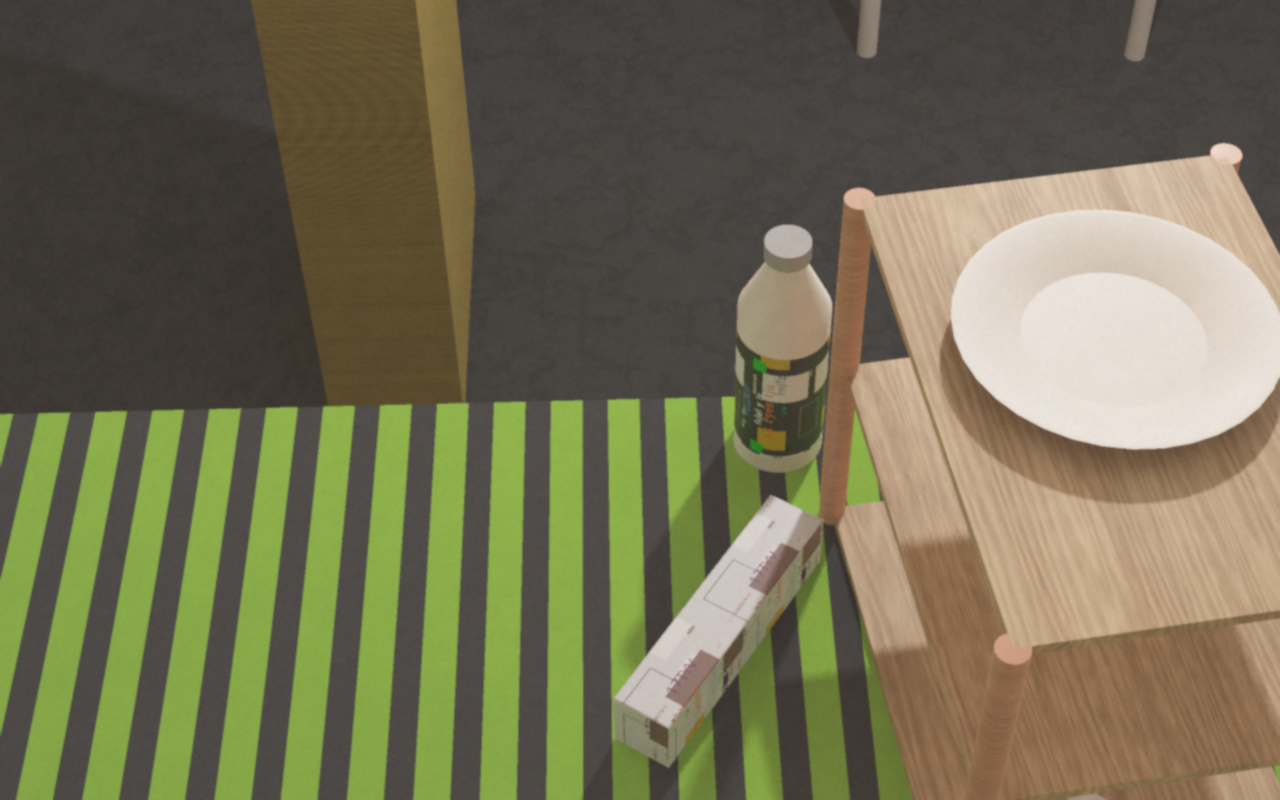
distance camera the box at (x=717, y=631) 129 cm
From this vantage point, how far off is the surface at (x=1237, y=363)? 108 cm
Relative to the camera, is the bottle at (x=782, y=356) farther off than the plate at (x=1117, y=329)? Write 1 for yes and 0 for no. 1
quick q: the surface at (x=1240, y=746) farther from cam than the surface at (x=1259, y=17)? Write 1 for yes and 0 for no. 0
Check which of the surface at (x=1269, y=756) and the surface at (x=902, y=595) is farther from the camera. The surface at (x=902, y=595)
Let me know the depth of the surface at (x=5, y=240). 274 cm
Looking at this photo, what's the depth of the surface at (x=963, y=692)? 113 cm
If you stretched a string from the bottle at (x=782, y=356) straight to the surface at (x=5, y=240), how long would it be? 169 cm
